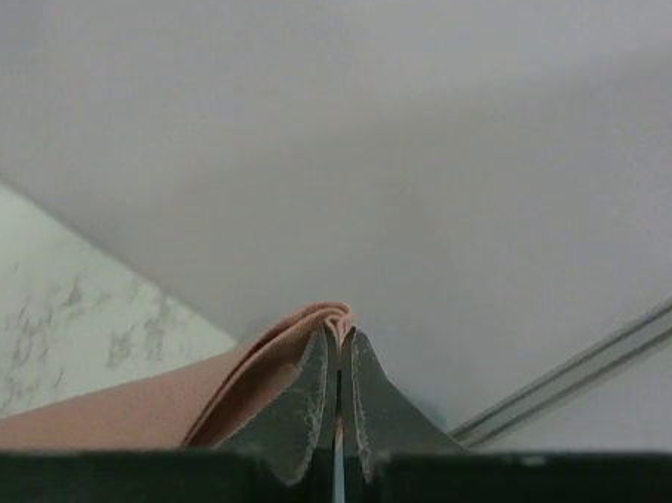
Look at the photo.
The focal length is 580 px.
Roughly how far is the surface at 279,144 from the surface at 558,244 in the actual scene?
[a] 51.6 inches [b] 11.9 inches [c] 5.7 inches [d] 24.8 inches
[b]
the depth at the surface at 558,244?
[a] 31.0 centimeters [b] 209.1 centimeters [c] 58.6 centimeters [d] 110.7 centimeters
[c]
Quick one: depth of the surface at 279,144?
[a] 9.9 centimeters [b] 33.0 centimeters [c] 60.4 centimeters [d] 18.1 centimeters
[c]
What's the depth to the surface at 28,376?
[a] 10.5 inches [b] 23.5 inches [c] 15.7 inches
[b]
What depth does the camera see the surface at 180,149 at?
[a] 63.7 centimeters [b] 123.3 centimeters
[a]
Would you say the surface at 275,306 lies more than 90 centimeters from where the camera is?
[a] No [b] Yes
[a]
